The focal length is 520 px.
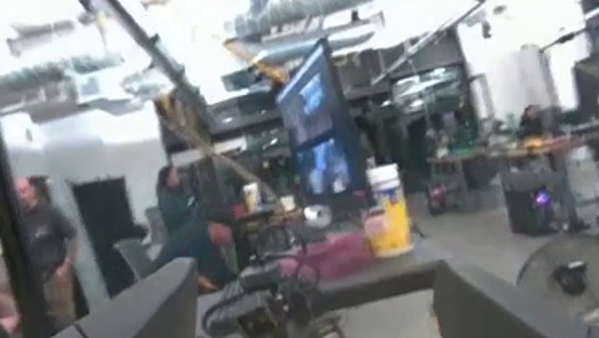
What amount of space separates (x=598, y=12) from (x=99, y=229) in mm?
5144

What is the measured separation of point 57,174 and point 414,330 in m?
3.627

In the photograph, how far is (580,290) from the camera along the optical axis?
2.664 meters

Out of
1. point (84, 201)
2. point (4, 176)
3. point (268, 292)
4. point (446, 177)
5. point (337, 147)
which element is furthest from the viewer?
point (446, 177)

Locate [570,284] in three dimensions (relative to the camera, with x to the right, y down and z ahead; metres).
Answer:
(1.363, 0.583, 2.668)

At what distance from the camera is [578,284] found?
2.665 meters

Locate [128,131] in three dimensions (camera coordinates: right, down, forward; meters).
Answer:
(-1.663, -0.363, 4.960)

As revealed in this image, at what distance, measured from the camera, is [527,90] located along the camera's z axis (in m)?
5.187

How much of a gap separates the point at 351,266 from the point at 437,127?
4468 millimetres

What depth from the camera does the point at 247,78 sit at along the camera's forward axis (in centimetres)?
520.0

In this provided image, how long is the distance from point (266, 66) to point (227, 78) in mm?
400

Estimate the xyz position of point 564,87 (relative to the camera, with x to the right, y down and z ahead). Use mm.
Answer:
(2522, -771, 5144)

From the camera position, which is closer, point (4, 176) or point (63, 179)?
point (4, 176)

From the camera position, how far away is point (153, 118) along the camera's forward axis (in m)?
4.941

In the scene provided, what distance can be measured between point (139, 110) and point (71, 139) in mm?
735

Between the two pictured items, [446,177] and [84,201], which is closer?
[84,201]

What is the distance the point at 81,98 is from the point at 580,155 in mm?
4602

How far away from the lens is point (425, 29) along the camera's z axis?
517.0 centimetres

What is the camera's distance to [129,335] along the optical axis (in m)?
0.068

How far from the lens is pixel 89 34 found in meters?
4.303

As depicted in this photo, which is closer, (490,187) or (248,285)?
(248,285)

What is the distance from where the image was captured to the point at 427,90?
212.27 inches

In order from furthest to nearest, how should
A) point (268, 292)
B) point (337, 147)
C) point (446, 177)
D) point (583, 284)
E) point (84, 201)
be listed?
point (446, 177) → point (84, 201) → point (583, 284) → point (337, 147) → point (268, 292)
